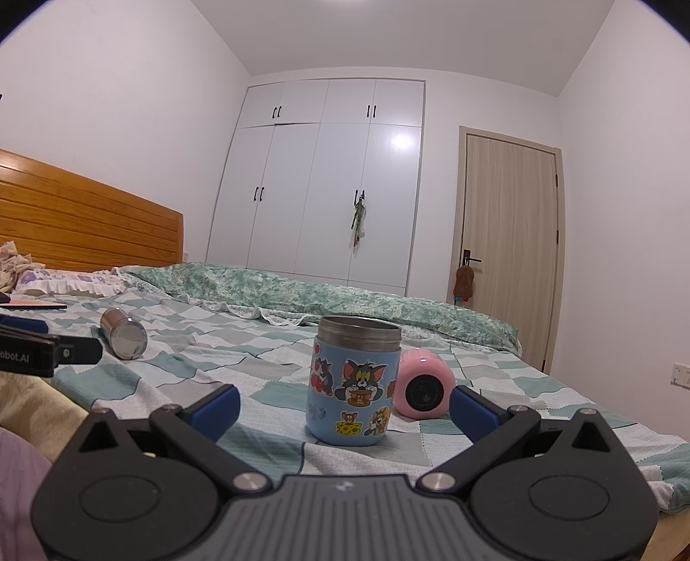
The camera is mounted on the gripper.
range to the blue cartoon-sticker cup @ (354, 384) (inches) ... 10.6
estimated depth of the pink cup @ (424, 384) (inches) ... 14.4
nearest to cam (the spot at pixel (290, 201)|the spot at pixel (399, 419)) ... spot at pixel (399, 419)
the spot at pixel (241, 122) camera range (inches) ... 101.2
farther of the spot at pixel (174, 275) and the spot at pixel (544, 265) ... spot at pixel (544, 265)
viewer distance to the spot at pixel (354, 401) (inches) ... 10.6
